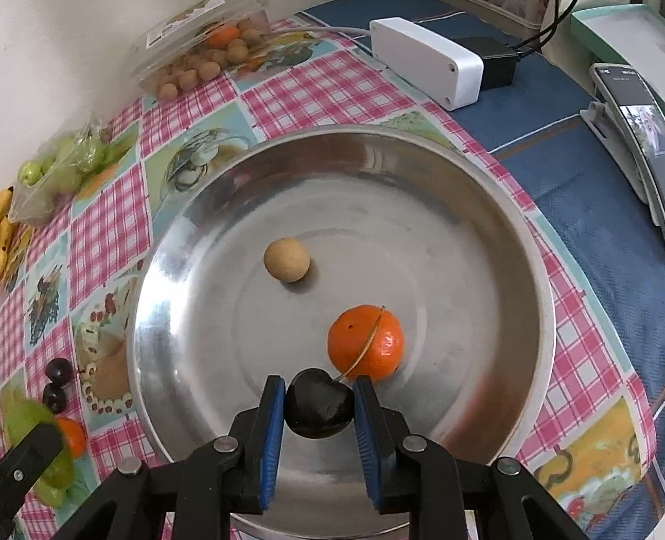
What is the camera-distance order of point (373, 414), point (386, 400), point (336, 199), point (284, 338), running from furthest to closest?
point (336, 199) > point (284, 338) > point (386, 400) > point (373, 414)

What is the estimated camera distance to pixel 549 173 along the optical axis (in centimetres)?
17.9

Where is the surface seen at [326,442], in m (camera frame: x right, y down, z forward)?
(-0.002, 0.088, 0.145)

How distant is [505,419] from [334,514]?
8.9 cm

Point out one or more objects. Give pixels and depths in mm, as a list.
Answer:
- orange tangerine [361, 340]: 132 mm
- dark plum [319, 409]: 103 mm
- round steel tray [497, 218]: 144 mm
- tan round fruit [287, 259]: 168 mm

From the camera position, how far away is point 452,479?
5.8 centimetres

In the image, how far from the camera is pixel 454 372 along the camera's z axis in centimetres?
14.6

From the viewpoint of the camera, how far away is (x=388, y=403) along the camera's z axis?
0.147 m

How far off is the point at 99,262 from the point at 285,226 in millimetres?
193

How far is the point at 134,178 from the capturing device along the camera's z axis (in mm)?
267

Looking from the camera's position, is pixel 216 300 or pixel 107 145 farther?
pixel 107 145

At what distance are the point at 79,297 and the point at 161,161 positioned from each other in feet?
0.508

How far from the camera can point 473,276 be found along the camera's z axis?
159 millimetres

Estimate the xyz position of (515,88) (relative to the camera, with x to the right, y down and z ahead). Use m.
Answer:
(0.167, -0.170, 0.217)

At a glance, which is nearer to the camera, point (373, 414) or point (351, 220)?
point (373, 414)

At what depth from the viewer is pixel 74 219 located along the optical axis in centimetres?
27.6

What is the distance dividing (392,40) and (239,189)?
18.6 centimetres

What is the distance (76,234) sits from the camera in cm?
26.4
